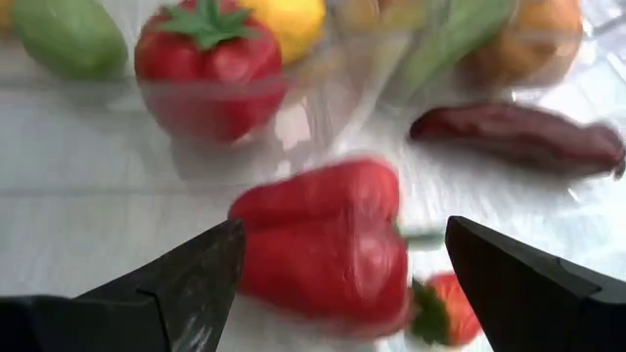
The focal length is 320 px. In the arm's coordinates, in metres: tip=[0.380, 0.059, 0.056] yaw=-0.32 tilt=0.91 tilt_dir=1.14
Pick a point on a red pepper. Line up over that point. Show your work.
Red pepper: pixel (328, 243)
Spot straight below the gripper: (343, 232)
Error right in the image: about -0.005 m
Error up in the image: about -0.004 m
Image right, in the arm's axes = (cos(yaw), sin(yaw)) = (cos(-0.32), sin(-0.32)) = (0.949, -0.315)
Image up, in the arm's axes = (-sin(yaw), cos(yaw)) = (0.315, 0.949)
Move = error right * image right + error up * image up = -0.005 * (0.949, -0.315) + (-0.004) * (0.315, 0.949) = (-0.006, -0.002) m
Target = tip + move = (0.380, 0.059) + (-0.006, -0.002) = (0.374, 0.057) m
Length of the move = sqrt((-0.006)^2 + (-0.002)^2) = 0.006 m
Lined up before moving (within 0.02 m)? 0.006 < 0.02, so yes
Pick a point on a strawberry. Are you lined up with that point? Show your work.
Strawberry: pixel (445, 308)
Spot straight below the gripper: (343, 232)
Error right in the image: about 0.053 m
Error up in the image: about -0.018 m
Image right, in the arm's axes = (cos(yaw), sin(yaw)) = (cos(-0.32), sin(-0.32)) = (0.949, -0.315)
Image up, in the arm's axes = (-sin(yaw), cos(yaw)) = (0.315, 0.949)
Move = error right * image right + error up * image up = 0.053 * (0.949, -0.315) + (-0.018) * (0.315, 0.949) = (0.045, -0.034) m
Target = tip + move = (0.380, 0.059) + (0.045, -0.034) = (0.425, 0.025) m
Length of the move = sqrt(0.045^2 + (-0.034)^2) = 0.056 m
Lined up (within 0.02 m)? 0.056 >= 0.02, so no
